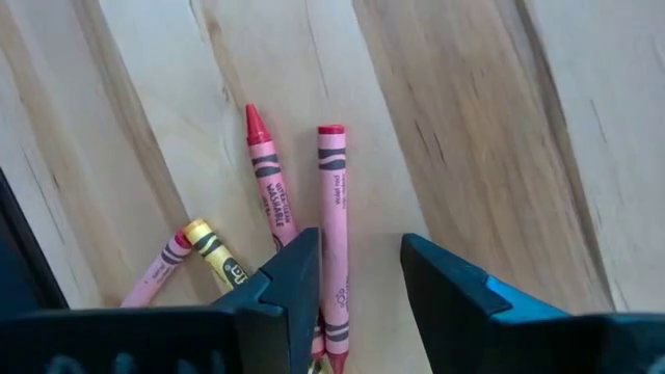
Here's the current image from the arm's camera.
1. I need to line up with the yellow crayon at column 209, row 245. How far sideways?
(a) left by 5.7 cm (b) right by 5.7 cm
a
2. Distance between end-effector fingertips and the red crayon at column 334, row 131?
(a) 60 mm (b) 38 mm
b
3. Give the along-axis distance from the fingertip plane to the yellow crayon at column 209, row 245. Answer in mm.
10 mm
